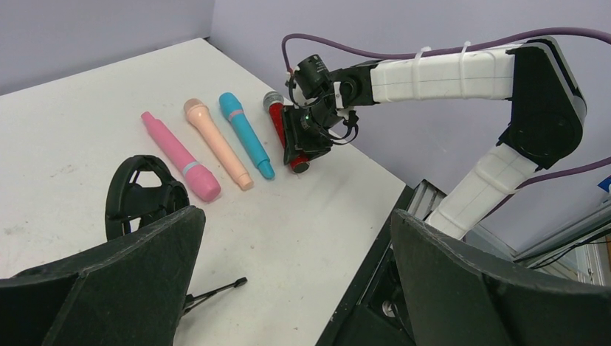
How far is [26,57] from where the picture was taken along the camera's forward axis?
58.0cm

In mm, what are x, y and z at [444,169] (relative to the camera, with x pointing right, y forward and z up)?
(347, 792, 9)

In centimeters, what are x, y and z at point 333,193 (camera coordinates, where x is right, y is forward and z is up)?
(6.1, 70.0, -4.5)

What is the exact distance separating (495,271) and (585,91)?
70.4 centimetres

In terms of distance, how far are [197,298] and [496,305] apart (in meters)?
0.438

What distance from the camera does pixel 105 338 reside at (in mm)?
79

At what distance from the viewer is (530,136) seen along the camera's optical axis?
35.1 cm

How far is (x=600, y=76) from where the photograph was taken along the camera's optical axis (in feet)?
1.828

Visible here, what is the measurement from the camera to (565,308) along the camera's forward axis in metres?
0.048

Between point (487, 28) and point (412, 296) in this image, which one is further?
point (487, 28)

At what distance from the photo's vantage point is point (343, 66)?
31.05 inches

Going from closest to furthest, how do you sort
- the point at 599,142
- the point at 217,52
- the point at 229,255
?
the point at 229,255
the point at 599,142
the point at 217,52

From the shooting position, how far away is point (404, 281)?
12.6cm

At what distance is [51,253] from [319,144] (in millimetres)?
456

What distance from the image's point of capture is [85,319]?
71 millimetres

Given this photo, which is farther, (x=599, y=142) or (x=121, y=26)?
(x=121, y=26)

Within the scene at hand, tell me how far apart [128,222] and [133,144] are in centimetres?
45.3

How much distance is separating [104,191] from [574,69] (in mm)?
849

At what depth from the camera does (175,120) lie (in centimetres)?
67.8

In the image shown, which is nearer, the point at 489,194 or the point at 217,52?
the point at 489,194

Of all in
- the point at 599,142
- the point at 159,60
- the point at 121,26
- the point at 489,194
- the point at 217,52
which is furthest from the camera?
the point at 217,52

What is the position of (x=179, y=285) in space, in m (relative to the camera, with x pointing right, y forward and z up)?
(-0.049, 0.122, -0.044)

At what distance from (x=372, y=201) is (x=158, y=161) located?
547 millimetres
